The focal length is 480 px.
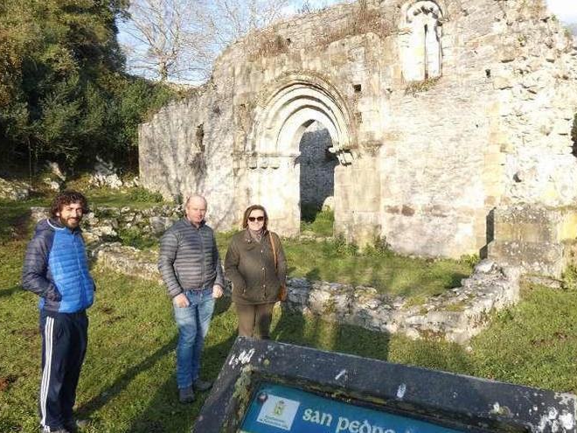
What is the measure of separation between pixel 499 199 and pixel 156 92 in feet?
57.7

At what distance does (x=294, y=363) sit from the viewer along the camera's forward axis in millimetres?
2070

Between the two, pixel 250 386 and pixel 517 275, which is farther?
pixel 517 275

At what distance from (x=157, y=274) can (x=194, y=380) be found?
12.1 ft

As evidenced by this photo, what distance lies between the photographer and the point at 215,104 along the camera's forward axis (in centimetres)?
1398

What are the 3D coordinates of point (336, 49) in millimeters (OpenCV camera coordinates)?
(1023, -3556, 10234)

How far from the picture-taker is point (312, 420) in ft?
6.14

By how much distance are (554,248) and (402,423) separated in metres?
6.31

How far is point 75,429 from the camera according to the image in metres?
3.81

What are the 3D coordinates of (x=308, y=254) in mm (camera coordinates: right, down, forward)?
(417, 780, 10012)

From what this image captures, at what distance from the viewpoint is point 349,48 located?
394 inches

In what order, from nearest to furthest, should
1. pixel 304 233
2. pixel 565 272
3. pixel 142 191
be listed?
pixel 565 272 < pixel 304 233 < pixel 142 191

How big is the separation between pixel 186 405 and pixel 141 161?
1610 cm

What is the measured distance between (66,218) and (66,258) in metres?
0.29

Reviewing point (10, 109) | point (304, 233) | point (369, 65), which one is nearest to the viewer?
point (369, 65)

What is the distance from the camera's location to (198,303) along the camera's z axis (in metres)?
4.10

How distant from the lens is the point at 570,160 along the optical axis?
8.17 m

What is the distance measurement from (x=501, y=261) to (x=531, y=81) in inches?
123

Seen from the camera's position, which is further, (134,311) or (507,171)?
(507,171)

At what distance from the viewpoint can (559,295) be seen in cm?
640

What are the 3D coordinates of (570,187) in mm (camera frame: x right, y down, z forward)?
(4956, -507, 8151)

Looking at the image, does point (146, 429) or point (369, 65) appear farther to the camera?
point (369, 65)

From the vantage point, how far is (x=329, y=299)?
6.02m
